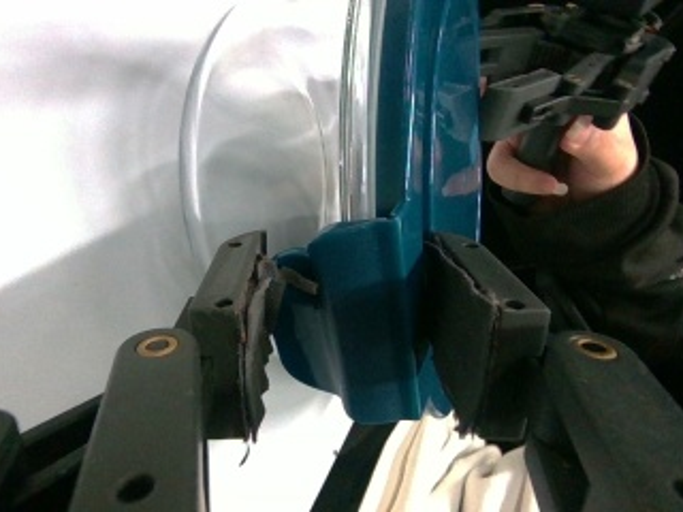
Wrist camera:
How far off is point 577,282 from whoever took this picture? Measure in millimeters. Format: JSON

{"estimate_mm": 370}

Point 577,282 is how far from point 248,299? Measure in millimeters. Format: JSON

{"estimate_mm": 349}

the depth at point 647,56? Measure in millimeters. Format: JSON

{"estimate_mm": 224}

